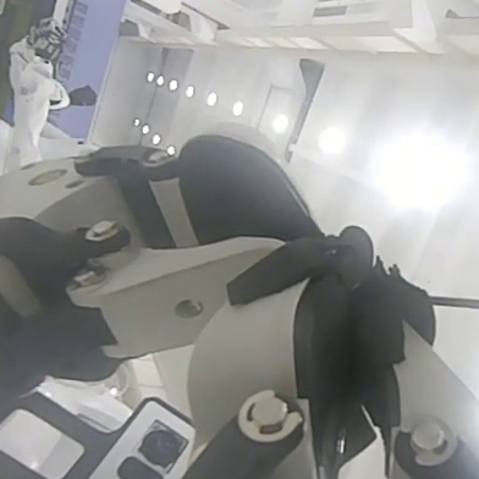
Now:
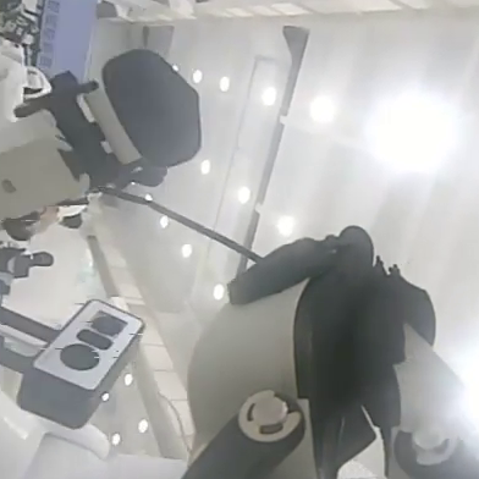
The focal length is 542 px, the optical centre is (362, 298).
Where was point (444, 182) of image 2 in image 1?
[447, 221]
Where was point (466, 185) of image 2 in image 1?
[468, 225]
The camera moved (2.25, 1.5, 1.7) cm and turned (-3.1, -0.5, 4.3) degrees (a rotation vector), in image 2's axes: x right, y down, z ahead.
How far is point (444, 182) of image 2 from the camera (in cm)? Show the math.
In image 1: (447, 221)
Lens distortion: small
Without the rotation = (447, 221) rotated by (3.1, 0.5, -4.3) degrees = (445, 184)
Parallax in y = 184 - 182 = 2 px, too small to triangulate
Depth by eye ≈ 523.2 cm
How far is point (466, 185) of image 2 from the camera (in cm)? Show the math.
In image 1: (468, 225)
Lens distortion: small
Without the rotation = (468, 225) rotated by (3.1, 0.5, -4.3) degrees = (467, 187)
Parallax in y = 187 - 185 = 2 px, too small to triangulate
Depth by eye ≈ 506.1 cm
